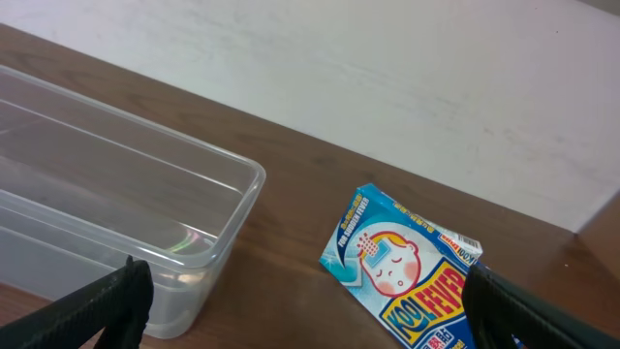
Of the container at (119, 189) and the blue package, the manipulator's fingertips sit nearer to the blue package.
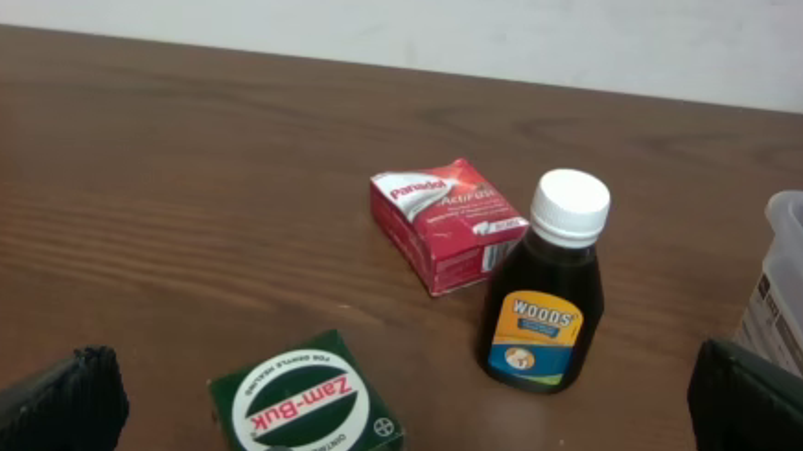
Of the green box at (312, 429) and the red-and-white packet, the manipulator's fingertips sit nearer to the green box.
